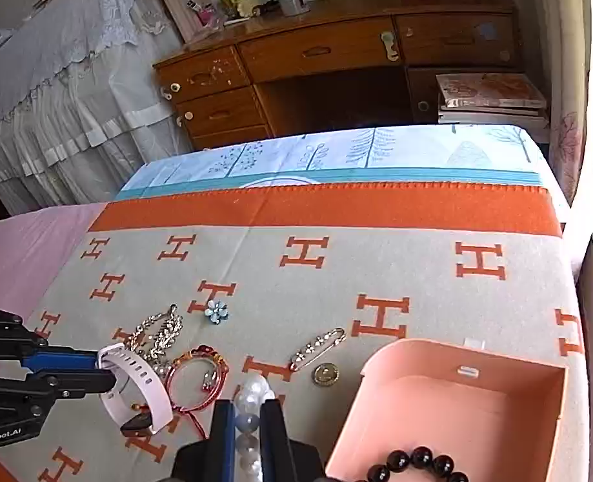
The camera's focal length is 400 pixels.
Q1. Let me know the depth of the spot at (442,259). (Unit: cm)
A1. about 34.6 cm

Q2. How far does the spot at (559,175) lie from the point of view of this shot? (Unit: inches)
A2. about 25.5 in

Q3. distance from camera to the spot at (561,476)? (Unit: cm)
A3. about 18.1 cm

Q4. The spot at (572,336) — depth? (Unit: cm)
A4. about 25.1 cm

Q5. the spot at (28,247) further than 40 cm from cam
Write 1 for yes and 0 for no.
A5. 1

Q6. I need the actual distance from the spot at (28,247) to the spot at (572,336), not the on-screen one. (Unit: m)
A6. about 1.212 m

